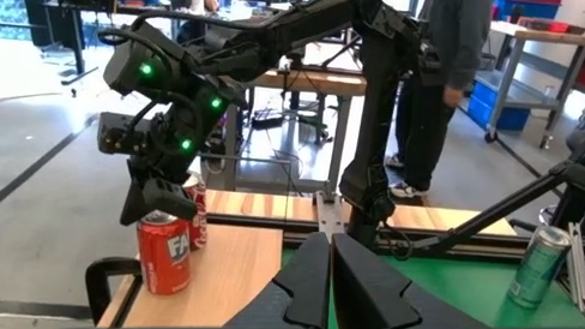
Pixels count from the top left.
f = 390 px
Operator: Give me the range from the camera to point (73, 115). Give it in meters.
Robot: 3.43 m
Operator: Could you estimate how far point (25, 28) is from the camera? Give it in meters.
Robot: 4.10 m
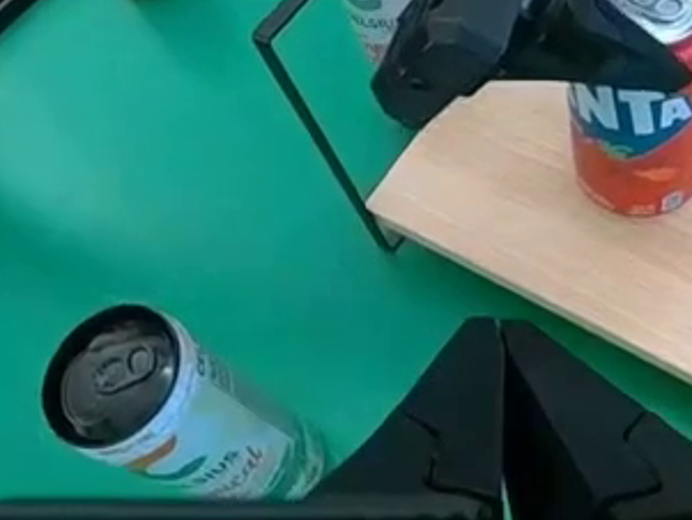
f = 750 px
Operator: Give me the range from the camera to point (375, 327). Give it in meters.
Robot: 0.44 m
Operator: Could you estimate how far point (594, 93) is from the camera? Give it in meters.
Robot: 0.28 m
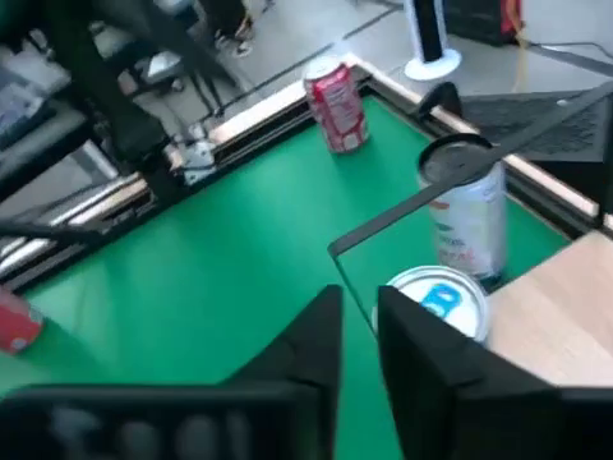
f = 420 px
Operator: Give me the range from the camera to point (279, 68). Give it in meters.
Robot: 3.17 m
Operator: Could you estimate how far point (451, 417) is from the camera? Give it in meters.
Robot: 0.06 m
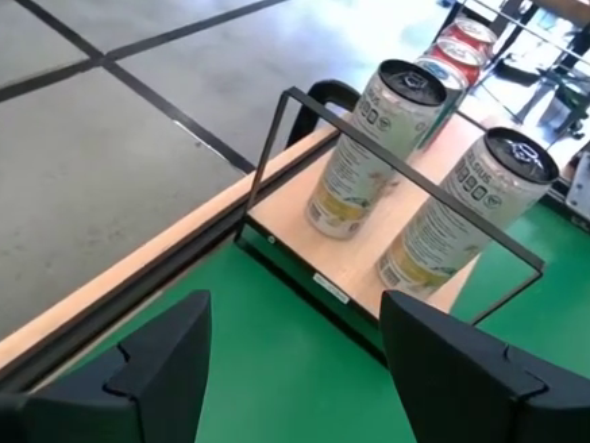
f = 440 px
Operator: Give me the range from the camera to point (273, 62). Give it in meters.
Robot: 2.67 m
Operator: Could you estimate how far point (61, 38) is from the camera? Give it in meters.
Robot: 2.18 m
